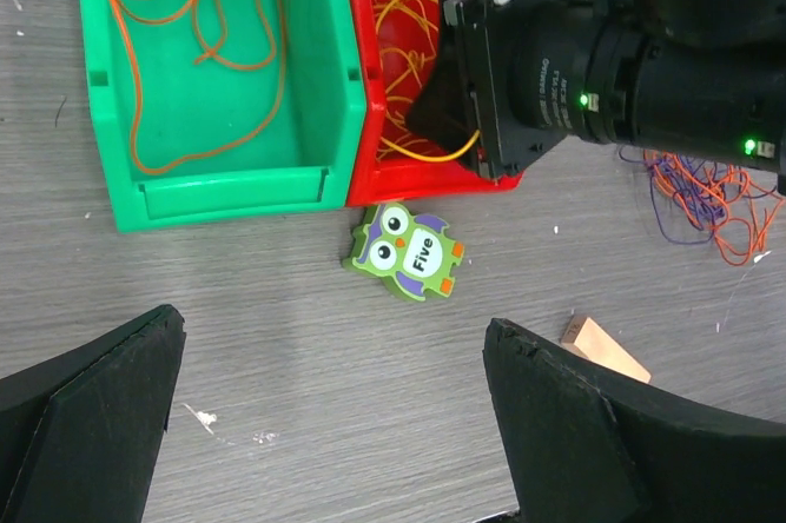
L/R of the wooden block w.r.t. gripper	right
